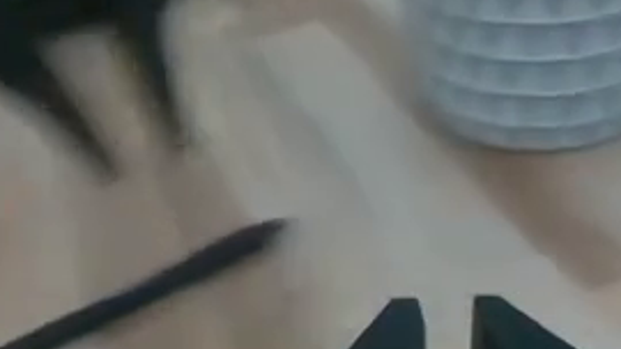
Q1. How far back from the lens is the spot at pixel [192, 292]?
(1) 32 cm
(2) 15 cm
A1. 1

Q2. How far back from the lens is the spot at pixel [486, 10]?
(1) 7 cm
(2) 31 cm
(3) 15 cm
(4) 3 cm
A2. 2

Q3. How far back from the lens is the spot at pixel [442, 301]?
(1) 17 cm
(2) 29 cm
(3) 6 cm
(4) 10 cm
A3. 2

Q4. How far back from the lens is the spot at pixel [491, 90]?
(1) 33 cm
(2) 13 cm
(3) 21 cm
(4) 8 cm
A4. 1

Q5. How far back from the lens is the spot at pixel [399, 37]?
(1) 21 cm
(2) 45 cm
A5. 2

